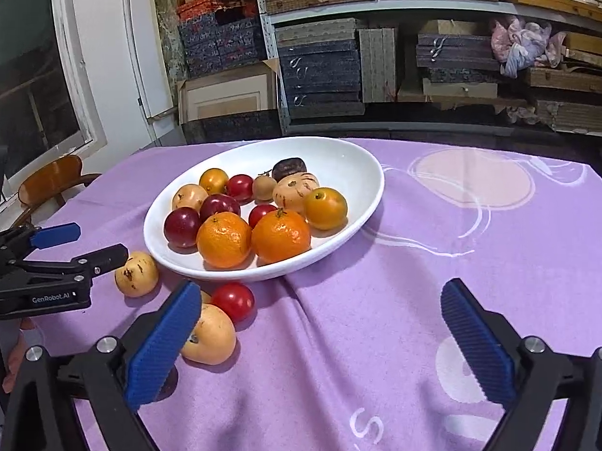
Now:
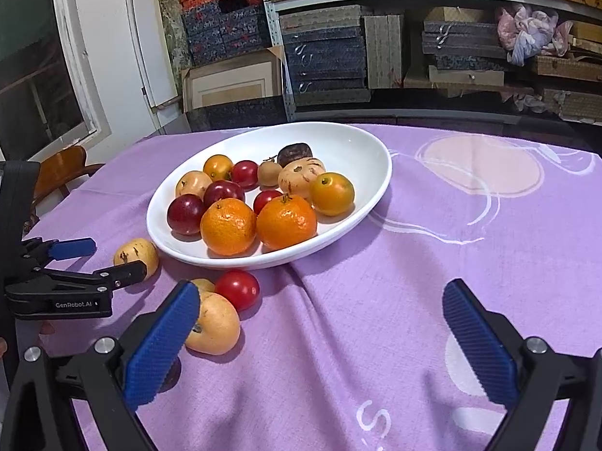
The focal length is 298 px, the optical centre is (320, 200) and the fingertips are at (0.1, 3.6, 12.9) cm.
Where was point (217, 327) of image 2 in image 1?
[213, 338]
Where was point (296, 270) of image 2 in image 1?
[290, 283]
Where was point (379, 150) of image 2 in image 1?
[372, 164]
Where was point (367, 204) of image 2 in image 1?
[360, 218]
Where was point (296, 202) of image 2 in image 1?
[290, 216]
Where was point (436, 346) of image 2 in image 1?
[427, 355]
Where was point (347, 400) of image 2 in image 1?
[339, 408]
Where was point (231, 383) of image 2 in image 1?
[227, 391]
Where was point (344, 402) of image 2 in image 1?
[337, 409]
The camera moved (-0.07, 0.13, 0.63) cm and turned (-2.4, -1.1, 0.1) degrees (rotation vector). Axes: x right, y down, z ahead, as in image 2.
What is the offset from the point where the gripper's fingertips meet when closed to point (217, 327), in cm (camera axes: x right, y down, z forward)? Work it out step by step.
In image 1: (213, 338)
Lens distortion: too large to triangulate
Depth by eye: about 15.9 cm
Right of the camera: about -6.2 cm
Down from the camera: about 7.6 cm
From the fingertips = (right, down, depth) - fingertips = (-6.2, 7.6, 15.9) - (0.1, 3.6, 12.9) = (-6.3, 4.0, 3.0) cm
Between the fingers? no
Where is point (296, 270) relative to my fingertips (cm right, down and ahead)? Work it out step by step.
In image 1: (290, 283)
Lens distortion: small
With the camera's turn undone = (290, 283) rotated by (2.4, 1.1, -0.1) degrees = (296, 270)
Disparity in x = 296 - 296 = 0 px, too small to triangulate
Depth by eye: about 21.9 cm
Right of the camera: about -1.8 cm
Down from the camera: about 5.3 cm
From the fingertips = (right, down, depth) - fingertips = (-1.8, 5.3, 21.9) - (0.1, 3.6, 12.9) = (-1.9, 1.7, 9.0) cm
Between the fingers? no
